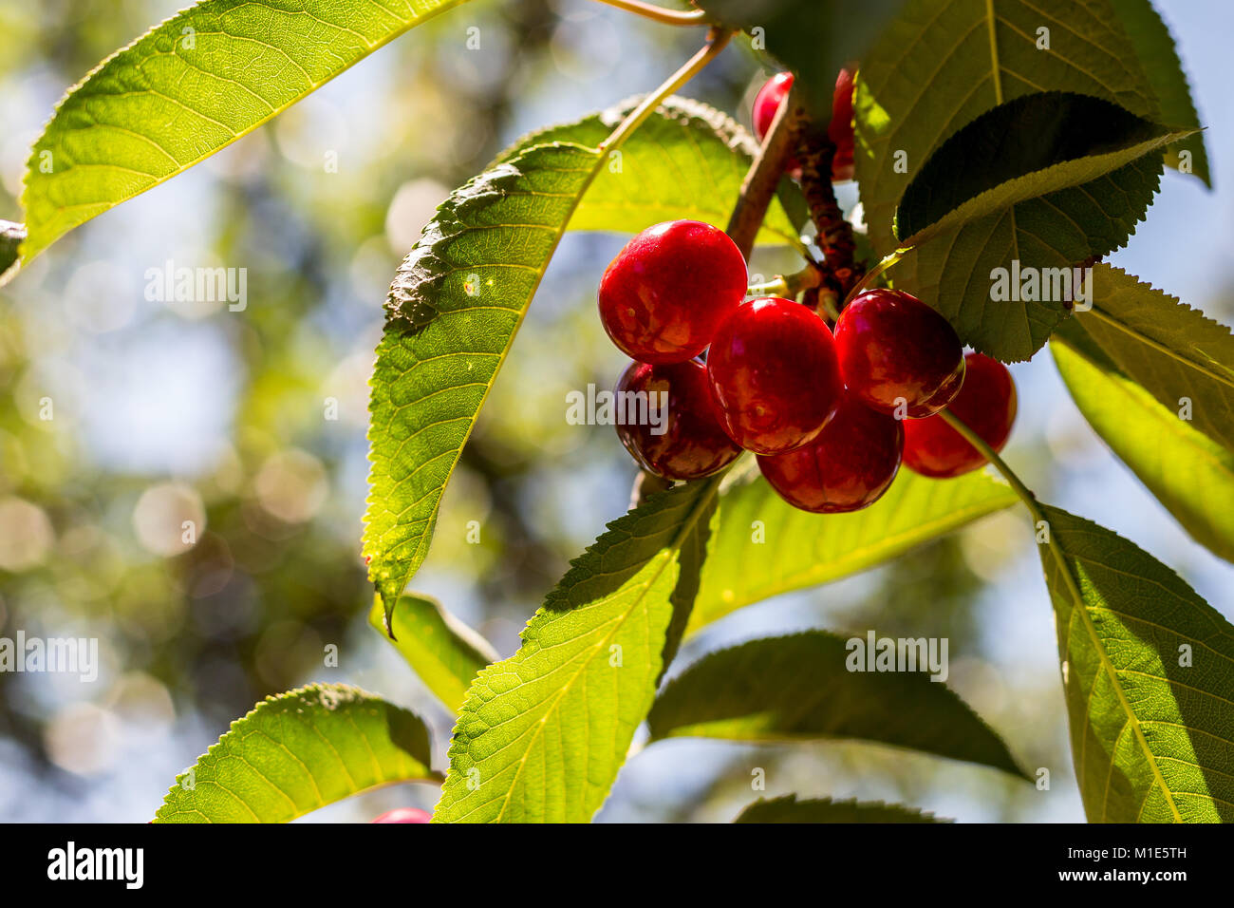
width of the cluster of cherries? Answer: The span of the cluster of cherries from edge to edge is 5.6 cm.
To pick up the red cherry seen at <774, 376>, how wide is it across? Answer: The width of the red cherry seen at <774, 376> is 2.0 cm.
